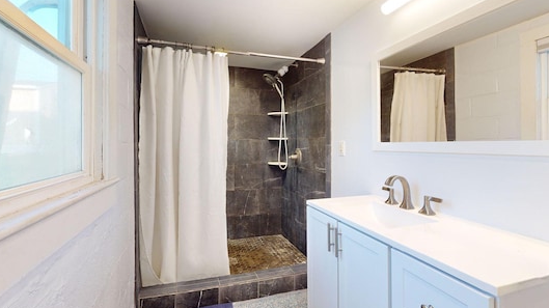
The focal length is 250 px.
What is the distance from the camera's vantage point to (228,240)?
9.80 ft

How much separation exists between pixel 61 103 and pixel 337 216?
1255 mm

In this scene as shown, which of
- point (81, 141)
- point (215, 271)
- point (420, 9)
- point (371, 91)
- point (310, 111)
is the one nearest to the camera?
point (81, 141)

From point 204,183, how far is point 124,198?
68 cm

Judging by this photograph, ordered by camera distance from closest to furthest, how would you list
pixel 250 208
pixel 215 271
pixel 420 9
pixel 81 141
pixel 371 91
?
pixel 81 141 < pixel 420 9 < pixel 371 91 < pixel 215 271 < pixel 250 208

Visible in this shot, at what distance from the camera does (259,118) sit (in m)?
3.10

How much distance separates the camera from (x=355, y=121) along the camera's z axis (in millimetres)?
1866

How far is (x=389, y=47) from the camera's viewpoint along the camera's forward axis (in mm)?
1520

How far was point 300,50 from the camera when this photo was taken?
8.34ft

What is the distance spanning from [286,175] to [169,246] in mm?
1606

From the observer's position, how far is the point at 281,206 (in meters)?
3.21

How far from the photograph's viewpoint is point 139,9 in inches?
68.0

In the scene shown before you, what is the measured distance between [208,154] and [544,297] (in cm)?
182

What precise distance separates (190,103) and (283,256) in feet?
5.71

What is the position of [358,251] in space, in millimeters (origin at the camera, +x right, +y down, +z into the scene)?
(370, 435, 1175)

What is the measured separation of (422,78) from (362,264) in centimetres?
101

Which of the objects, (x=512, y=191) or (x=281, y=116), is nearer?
(x=512, y=191)

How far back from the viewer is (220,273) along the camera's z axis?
2.03 metres

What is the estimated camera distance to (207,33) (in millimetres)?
2140

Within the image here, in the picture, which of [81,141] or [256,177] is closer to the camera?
[81,141]

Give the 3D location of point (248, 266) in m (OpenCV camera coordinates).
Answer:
(-0.25, 1.04, 2.38)

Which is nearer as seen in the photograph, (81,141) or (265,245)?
(81,141)

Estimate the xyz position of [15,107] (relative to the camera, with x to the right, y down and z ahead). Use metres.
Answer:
(-0.64, -0.11, 0.58)
